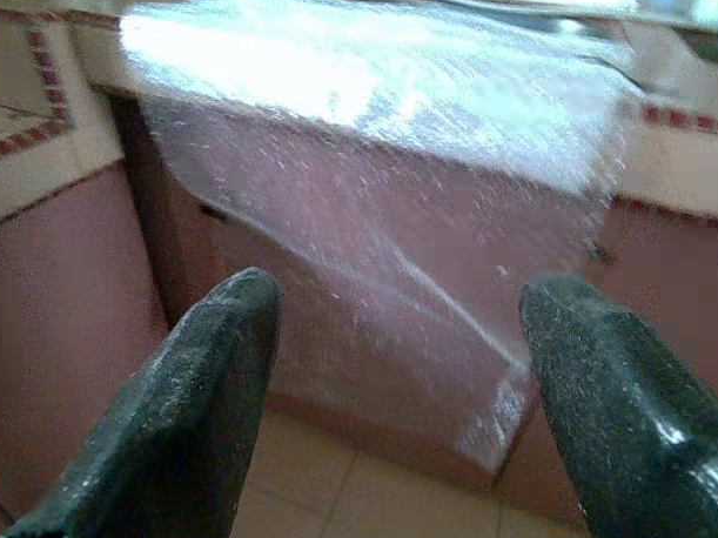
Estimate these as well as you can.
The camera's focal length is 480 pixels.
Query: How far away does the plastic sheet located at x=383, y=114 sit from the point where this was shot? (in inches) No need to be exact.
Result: 17
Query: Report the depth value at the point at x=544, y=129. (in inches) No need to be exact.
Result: 15
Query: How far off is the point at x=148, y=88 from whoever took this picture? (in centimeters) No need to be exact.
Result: 53
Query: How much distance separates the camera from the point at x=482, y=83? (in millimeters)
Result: 397
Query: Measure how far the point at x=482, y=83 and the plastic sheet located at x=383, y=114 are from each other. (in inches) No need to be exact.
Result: 4
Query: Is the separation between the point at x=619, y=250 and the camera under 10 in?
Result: No
